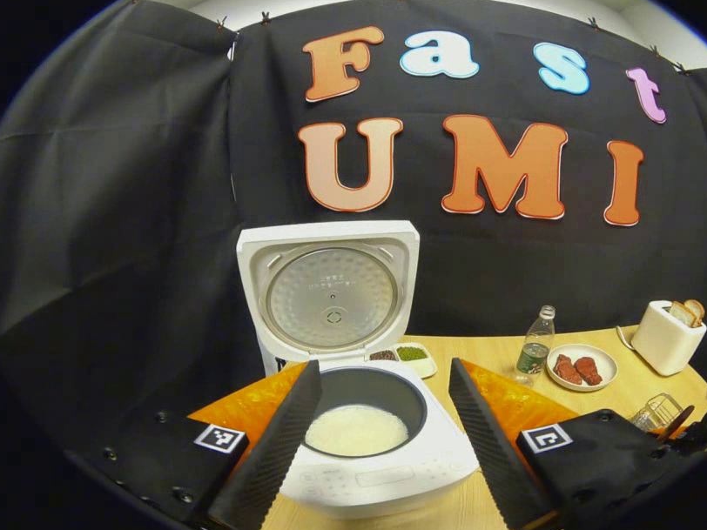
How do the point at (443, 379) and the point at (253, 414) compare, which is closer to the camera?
The point at (253, 414)
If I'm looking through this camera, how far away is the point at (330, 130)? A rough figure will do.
Approximately 32 inches
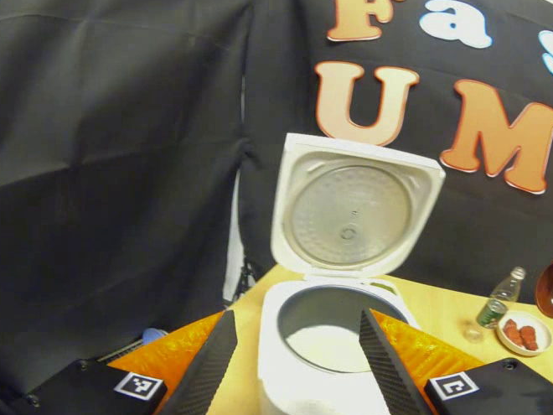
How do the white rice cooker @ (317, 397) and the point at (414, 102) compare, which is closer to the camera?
The white rice cooker @ (317, 397)
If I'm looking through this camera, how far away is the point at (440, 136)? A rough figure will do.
Approximately 26 inches
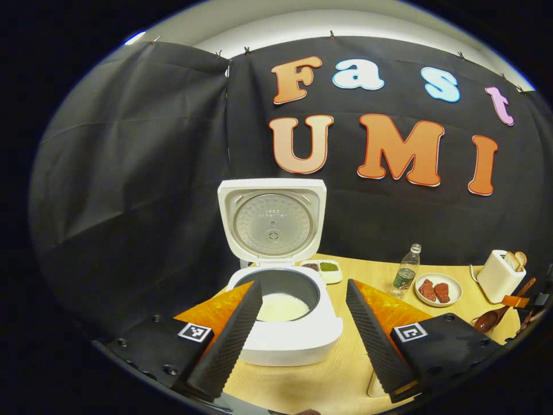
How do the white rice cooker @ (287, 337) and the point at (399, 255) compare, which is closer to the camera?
The white rice cooker @ (287, 337)
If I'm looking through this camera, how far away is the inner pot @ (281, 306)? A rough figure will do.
Approximately 18 inches
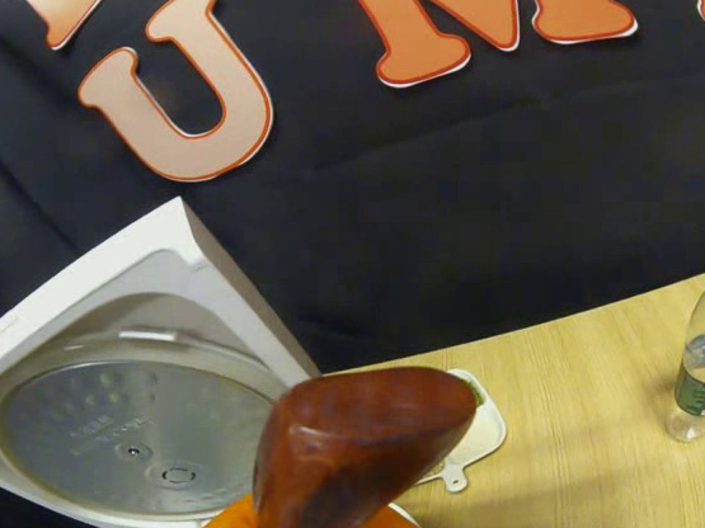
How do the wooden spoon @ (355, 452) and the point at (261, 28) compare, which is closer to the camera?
The wooden spoon @ (355, 452)
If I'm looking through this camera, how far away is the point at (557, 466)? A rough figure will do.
Approximately 13 inches
